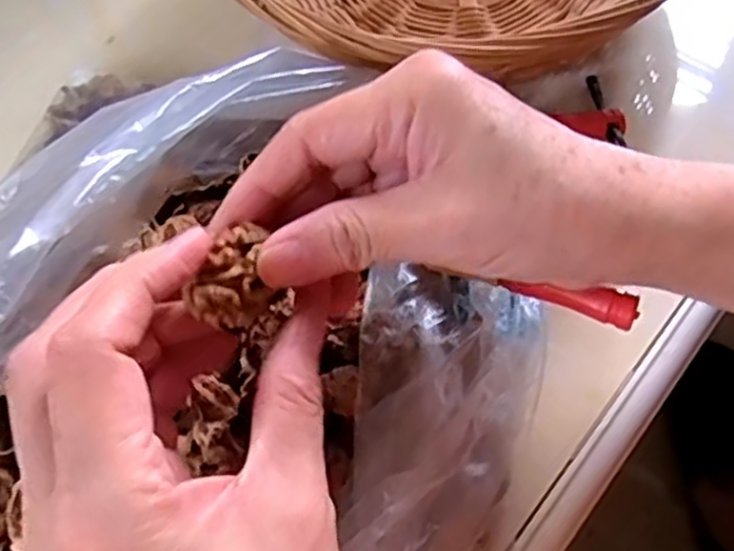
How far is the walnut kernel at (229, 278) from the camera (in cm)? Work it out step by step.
Endpoints: (237, 225), (237, 332)
Actual size ≈ 3.1 cm
Apparent size = 332 − 225 = 107 px
Focal length ≈ 730 px
Distance = focal length × actual size ÷ apparent size = 730 × 3.1 ÷ 107 = 21.1 cm
